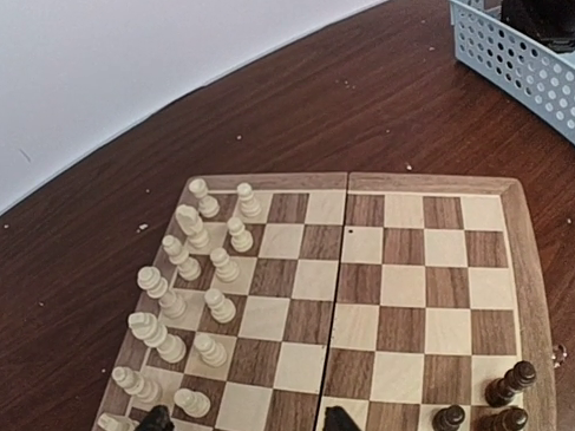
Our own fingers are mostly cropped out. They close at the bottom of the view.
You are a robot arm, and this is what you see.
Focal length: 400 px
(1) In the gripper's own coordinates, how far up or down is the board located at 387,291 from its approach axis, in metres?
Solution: 0.054m down.
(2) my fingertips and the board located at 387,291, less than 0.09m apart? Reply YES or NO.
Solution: NO.
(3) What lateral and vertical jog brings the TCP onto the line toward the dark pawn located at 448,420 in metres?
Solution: 0.100m right, 0.072m down.
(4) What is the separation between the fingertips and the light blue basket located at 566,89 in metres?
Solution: 0.382m.
